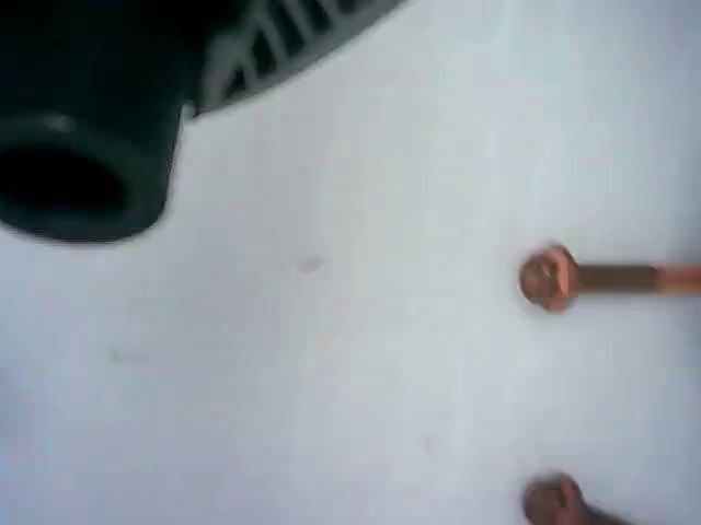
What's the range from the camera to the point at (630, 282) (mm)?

Approximately 257 millimetres.

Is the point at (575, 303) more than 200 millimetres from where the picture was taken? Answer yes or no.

Yes.

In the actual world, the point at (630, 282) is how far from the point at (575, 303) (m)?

Approximately 0.028 metres.

